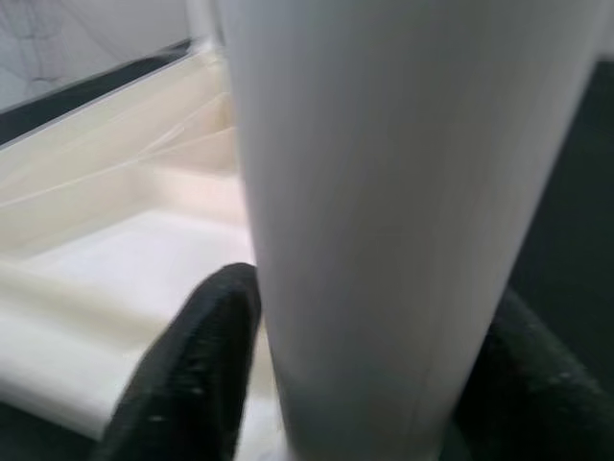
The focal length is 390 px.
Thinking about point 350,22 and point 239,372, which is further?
point 239,372

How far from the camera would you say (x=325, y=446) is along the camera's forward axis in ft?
0.229

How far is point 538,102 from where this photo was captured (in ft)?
0.206

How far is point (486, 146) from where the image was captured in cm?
4.9

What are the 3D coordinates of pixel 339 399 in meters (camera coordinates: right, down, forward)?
(0.005, 0.028, 0.062)

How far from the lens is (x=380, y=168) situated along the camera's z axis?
0.051m

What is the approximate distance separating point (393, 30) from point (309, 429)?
2.53 inches

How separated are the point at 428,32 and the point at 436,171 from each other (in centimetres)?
1.6

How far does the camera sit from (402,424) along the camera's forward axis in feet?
0.210

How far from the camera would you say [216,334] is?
6.8 centimetres

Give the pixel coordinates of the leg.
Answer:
(383,193)

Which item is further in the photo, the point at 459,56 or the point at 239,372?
the point at 239,372

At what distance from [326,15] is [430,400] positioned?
0.058 meters

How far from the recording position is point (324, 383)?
62 millimetres

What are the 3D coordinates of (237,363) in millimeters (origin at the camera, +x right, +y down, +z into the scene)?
(-13, 25, 71)

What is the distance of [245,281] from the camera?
0.079 meters

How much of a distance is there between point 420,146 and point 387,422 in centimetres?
4.4
